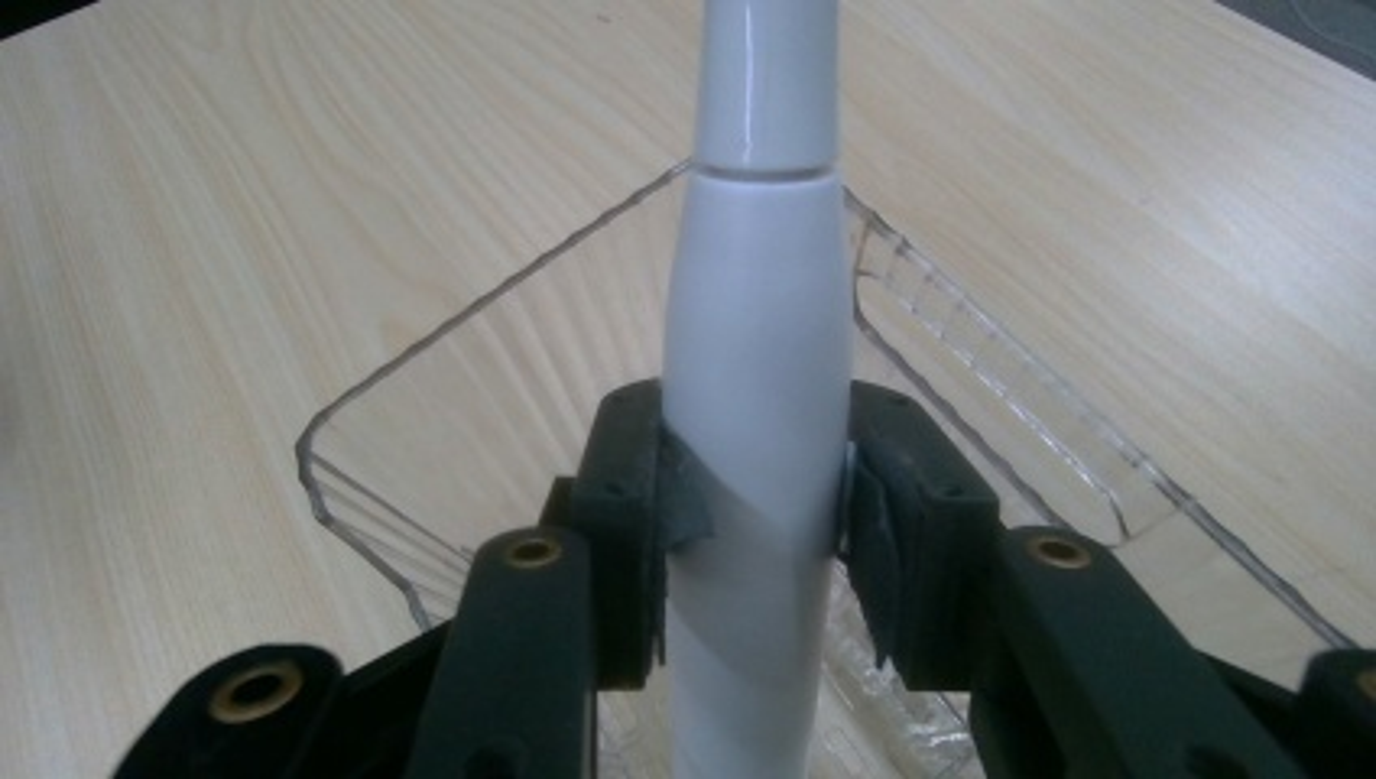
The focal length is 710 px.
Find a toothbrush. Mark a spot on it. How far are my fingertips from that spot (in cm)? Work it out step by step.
Where the fingertips would meet: at (742, 430), depth ≈ 11.2 cm
Toothbrush: at (757, 342), depth ≈ 8.3 cm
Forward = object depth - fingertip depth = 8.3 - 11.2 = -2.9 cm
Right of the fingertips ≈ -0.1 cm
Down from the fingertips ≈ -1.2 cm
Distance = √(forward² + right² + down²) = √((-2.9)² + (-0.1)² + (-1.2)²) = 3.1 cm
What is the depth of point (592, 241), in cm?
25.9
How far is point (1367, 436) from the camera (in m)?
0.202
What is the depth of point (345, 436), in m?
0.227
